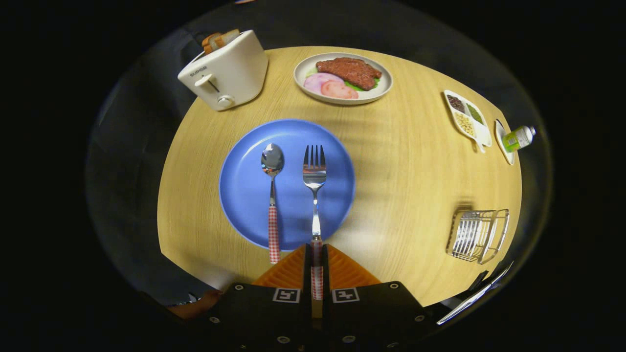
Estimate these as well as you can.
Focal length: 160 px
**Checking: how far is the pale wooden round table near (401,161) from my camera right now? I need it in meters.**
Around 0.233 m.

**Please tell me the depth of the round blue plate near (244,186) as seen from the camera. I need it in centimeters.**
Approximately 23.5 cm.

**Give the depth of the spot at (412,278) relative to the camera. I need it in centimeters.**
Maybe 19.6 cm.

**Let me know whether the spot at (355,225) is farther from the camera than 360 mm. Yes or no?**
No

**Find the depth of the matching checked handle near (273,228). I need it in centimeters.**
The camera is 19.8 cm from the matching checked handle near (273,228).

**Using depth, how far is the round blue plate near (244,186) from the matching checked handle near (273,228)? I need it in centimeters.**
Best guess: 9.3 cm.

